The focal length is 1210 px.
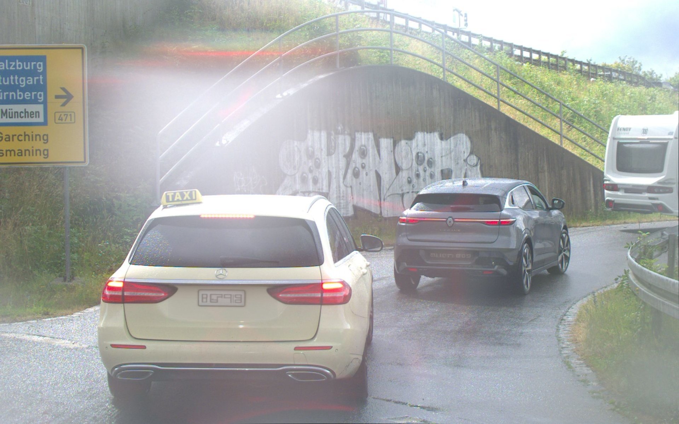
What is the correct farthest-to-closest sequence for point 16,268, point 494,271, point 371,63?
point 371,63, point 16,268, point 494,271

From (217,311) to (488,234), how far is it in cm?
818

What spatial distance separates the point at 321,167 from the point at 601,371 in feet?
49.8

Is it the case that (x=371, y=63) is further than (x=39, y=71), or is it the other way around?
(x=371, y=63)

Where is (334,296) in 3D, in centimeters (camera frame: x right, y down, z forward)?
(-2, 56, 769)

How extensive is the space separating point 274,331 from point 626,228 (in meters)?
20.4

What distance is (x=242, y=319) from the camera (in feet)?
25.0

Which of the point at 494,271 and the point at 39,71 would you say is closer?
the point at 494,271

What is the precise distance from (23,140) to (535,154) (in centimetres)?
1523

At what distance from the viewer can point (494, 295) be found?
1572 cm

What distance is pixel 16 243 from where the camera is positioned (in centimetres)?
2017

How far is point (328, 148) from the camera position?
25.1 m

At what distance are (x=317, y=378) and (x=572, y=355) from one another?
415 centimetres

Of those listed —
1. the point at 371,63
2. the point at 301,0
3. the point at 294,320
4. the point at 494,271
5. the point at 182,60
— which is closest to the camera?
the point at 294,320

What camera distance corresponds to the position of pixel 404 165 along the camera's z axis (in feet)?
88.4

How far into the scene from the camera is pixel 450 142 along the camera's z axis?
2804 centimetres

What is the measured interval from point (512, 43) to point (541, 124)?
2166 cm

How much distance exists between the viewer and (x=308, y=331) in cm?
766

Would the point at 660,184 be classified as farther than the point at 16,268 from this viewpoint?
Yes

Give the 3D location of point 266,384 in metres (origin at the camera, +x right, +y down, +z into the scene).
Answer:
(-0.44, 1.09, 7.55)

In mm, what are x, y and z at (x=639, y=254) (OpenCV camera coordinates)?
(3396, 528, 13618)

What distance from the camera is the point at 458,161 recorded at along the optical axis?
28.2 m

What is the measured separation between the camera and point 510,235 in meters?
15.4
